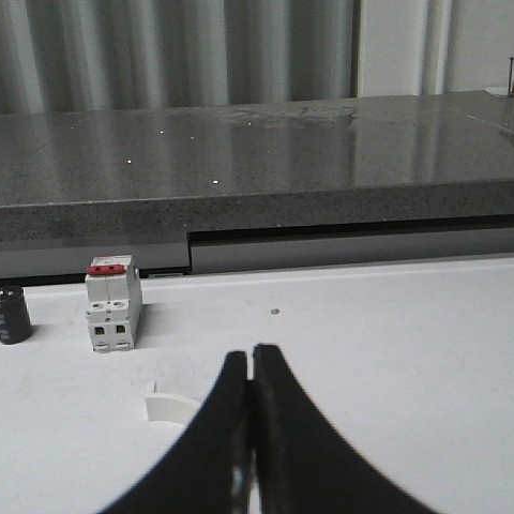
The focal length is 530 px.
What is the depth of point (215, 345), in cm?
46.9
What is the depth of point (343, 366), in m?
0.43
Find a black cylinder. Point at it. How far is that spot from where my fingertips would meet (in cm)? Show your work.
Where the fingertips would meet: pixel (260, 389), depth ≈ 11.7 cm
Black cylinder: pixel (6, 304), depth ≈ 47.0 cm
Ahead = object depth − fingertip depth = 47.0 − 11.7 = 35.3 cm
Right of the fingertips ≈ -21.5 cm
Down from the fingertips ≈ 2.1 cm
Distance = √(ahead² + right² + down²) = √(35.3² + (-21.5)² + 2.1²) = 41.4 cm
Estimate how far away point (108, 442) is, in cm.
36.9
